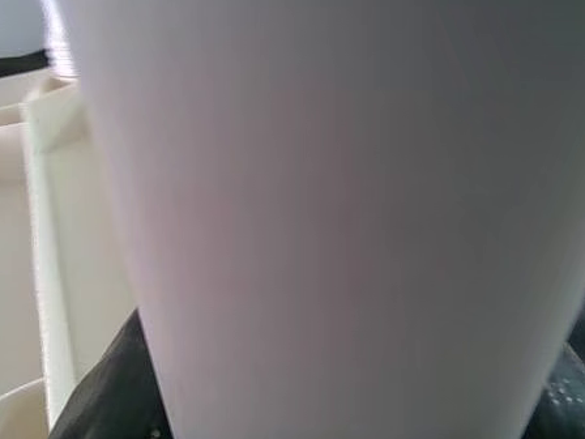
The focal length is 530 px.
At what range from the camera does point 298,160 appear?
1.78 inches

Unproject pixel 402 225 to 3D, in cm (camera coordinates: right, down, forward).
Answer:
(1.0, 0.1, 4.7)

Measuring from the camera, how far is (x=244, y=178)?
0.154 ft

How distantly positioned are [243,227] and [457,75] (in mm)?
22

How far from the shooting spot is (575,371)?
0.065 meters

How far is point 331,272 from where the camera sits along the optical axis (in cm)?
5.0

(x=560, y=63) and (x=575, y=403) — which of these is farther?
(x=575, y=403)

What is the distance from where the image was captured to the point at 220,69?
0.043 metres

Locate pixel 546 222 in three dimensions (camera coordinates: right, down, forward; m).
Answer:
(0.022, 0.000, 0.048)

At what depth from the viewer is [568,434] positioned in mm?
59

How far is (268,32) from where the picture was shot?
1.60 inches

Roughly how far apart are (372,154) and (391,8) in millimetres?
11

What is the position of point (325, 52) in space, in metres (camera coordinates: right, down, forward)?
(0.003, -0.013, 0.041)

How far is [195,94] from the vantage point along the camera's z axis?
4.4 centimetres

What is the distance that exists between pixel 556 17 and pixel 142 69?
32mm

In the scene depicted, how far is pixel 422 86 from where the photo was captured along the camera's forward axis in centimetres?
4.1
